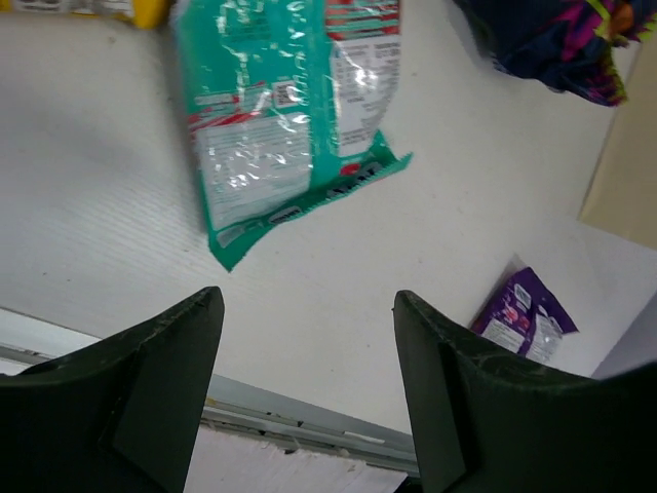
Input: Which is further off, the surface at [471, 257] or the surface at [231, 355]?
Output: surface at [471, 257]
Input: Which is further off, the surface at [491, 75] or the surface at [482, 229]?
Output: surface at [482, 229]
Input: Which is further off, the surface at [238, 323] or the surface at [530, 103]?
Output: surface at [530, 103]
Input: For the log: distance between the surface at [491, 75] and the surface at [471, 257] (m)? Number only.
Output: 0.158
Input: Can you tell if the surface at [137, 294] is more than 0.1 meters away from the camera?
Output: Yes.
